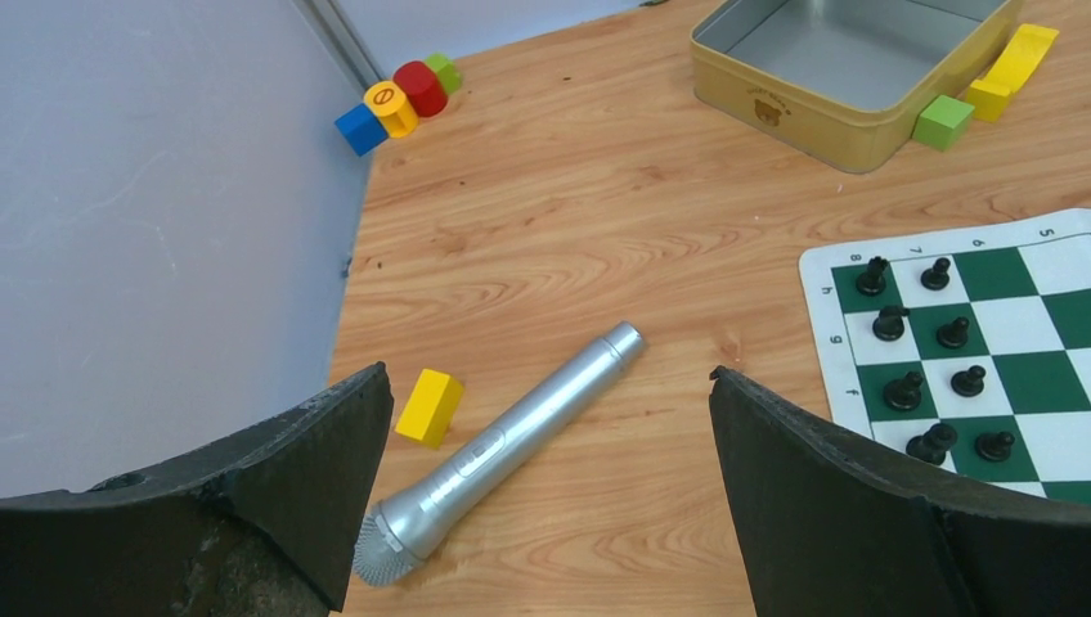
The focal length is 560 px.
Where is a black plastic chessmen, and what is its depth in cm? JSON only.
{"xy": [929, 446], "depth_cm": 29.0}
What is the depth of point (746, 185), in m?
0.44
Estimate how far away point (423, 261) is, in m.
0.50
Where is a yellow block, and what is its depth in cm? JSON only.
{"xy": [438, 391], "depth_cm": 39.7}
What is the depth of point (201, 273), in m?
0.40
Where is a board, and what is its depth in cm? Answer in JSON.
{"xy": [1017, 289], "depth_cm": 34.2}
